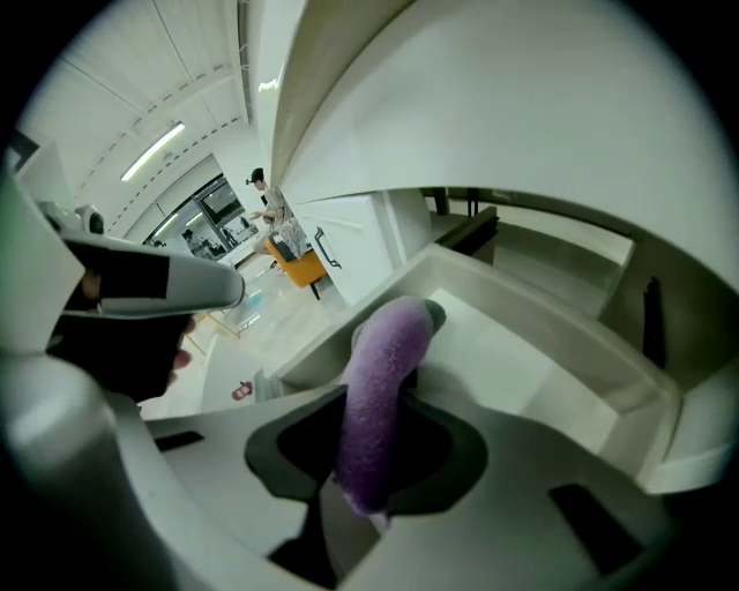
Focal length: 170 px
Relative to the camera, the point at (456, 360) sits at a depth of 15 cm.
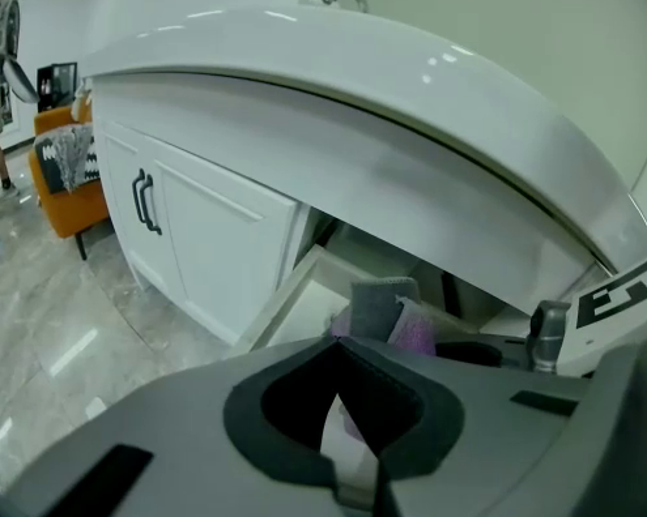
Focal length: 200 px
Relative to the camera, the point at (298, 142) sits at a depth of 15 cm.
